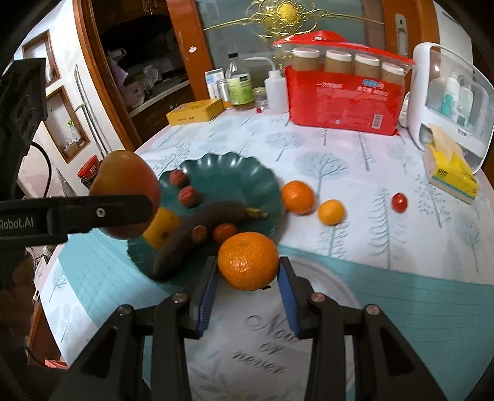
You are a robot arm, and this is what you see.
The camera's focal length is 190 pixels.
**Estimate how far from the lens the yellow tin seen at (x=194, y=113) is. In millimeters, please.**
Looks like 520 mm.

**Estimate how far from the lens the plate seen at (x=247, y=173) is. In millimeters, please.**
Looks like 299 mm.

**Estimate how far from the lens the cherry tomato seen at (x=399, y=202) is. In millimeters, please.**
Looks like 207 mm.

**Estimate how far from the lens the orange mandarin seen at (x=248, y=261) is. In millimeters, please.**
Looks like 105 mm.

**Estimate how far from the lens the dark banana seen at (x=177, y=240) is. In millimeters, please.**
Looks like 207 mm.

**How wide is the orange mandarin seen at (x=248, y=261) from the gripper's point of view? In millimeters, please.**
Somewhere near 38 mm.

